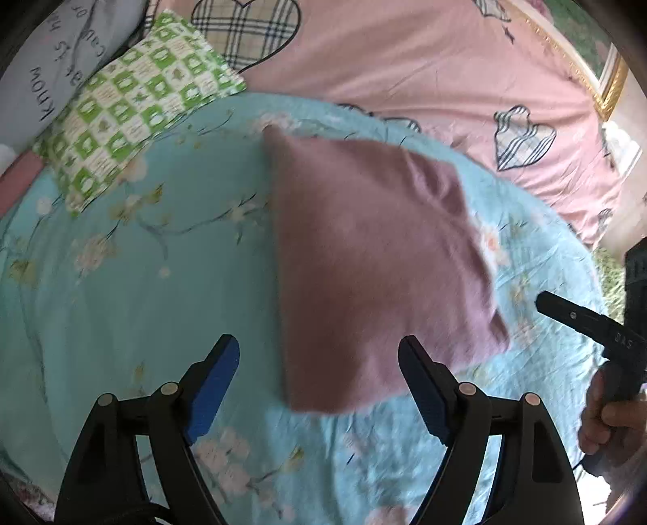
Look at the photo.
Verify: pixel (372,321) has smaller depth from the camera than pixel (140,190).
(a) No (b) Yes
=> b
Which is closer to the camera if you compare pixel (438,119) and pixel (413,209)?
(a) pixel (438,119) (b) pixel (413,209)
=> b
Which object has the greater depth, pixel (453,225) or pixel (388,332)?
(a) pixel (453,225) (b) pixel (388,332)
=> a
Does pixel (409,163) sit beyond the 10 cm mark from the camera?
(a) Yes (b) No
=> a
Please give distance of pixel (438,119) from pixel (409,163).
(a) 21.6 cm (b) 7.1 cm (c) 12.4 cm (d) 4.0 cm
=> a
